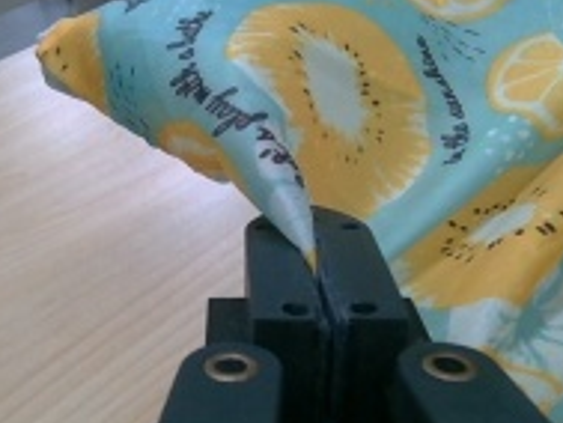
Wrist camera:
**Question:** How much more distant than the point at column 171, row 260 is the point at column 46, row 114 in millimetres? No need to be exact.
**Answer:** approx. 140 millimeters

**Question:** Roughly how far is the point at column 376, row 81 from the cloth located at column 498, row 93 in the actual scene in millimetres? No need to be exact.
**Answer:** approx. 34 millimeters

**Question:** i need the depth for the cloth located at column 498, row 93
Give it in millimetres. No need to be exact.
**Answer:** approx. 166 millimeters

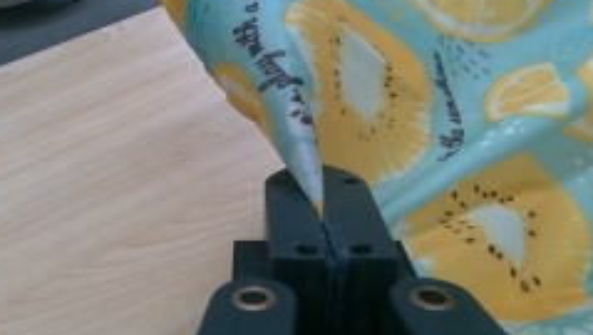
**Question:** How much more distant than the point at column 581, row 130 is the point at column 80, row 326 in millimetres? No need to be exact.
**Answer:** approx. 79 millimeters

**Question:** Roughly how far is the cloth located at column 475, row 70 from the point at column 395, row 323 in the actual scene in millimetres? No need to be exact.
**Answer:** approx. 127 millimeters

**Question:** i need the depth for the cloth located at column 475, row 70
Give it in millimetres. No need to be exact.
**Answer:** approx. 178 millimeters

